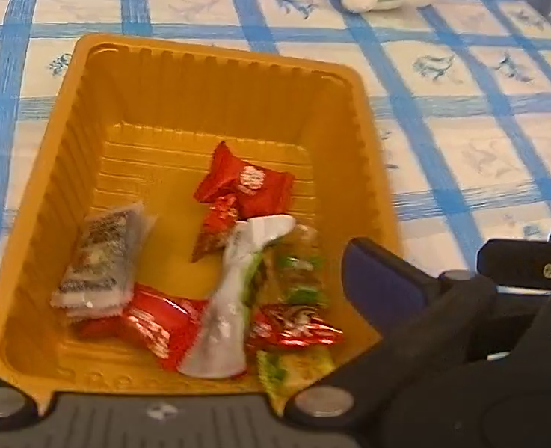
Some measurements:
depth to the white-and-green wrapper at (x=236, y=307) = 0.304 m.
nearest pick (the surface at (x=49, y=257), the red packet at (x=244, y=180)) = The surface at (x=49, y=257).
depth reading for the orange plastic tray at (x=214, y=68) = 0.396 m.
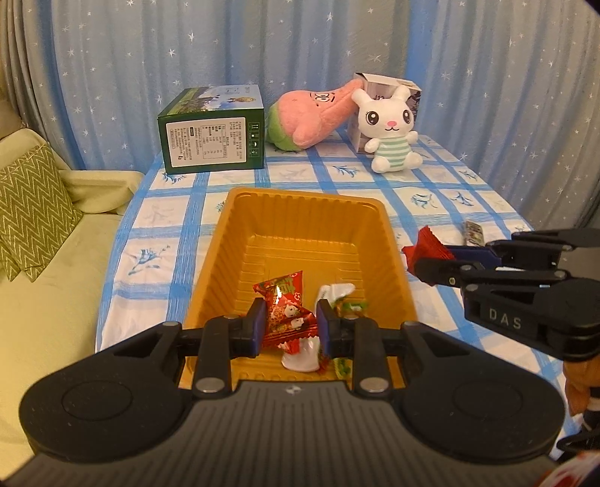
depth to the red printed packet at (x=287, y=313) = 0.145 m.
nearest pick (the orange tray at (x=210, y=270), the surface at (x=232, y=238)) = The orange tray at (x=210, y=270).
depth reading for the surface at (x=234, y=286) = 0.327 m.
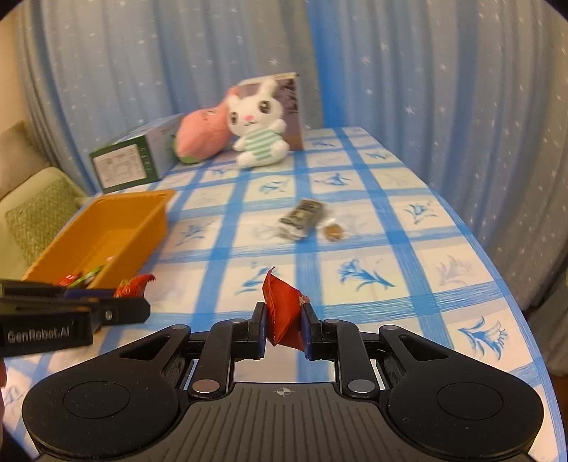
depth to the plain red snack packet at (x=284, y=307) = 0.137 m.
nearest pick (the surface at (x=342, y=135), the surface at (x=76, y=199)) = The surface at (x=342, y=135).
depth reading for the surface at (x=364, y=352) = 0.073 m.
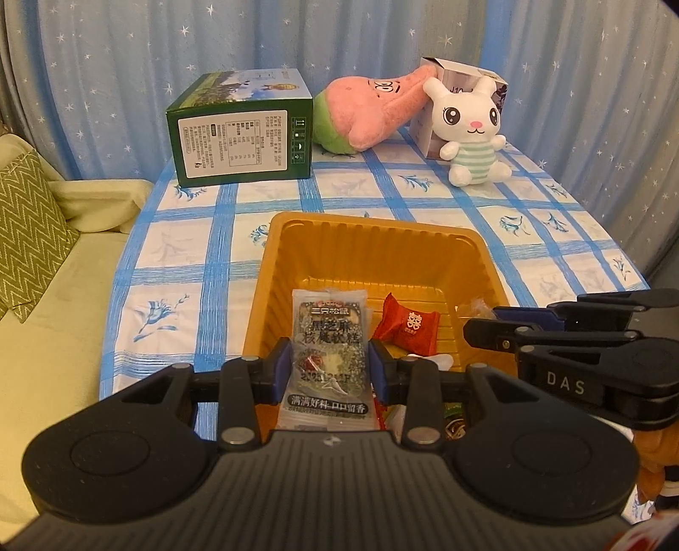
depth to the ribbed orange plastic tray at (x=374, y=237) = 0.306 m.
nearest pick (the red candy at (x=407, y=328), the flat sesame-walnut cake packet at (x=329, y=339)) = The flat sesame-walnut cake packet.
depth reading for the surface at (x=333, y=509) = 0.041 m.
